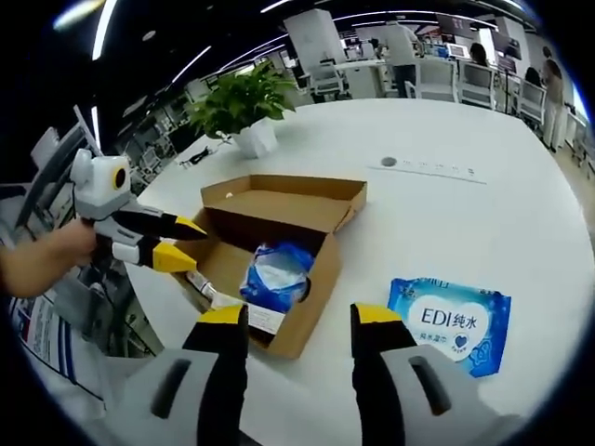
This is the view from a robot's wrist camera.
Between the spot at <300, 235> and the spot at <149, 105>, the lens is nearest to the spot at <300, 235>.
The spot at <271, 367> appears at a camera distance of 0.217 m.
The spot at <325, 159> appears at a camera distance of 0.518 m.
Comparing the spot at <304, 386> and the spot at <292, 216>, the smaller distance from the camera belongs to the spot at <304, 386>.
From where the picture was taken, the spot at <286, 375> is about 0.202 m away.
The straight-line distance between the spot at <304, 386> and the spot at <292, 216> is 0.247 m.
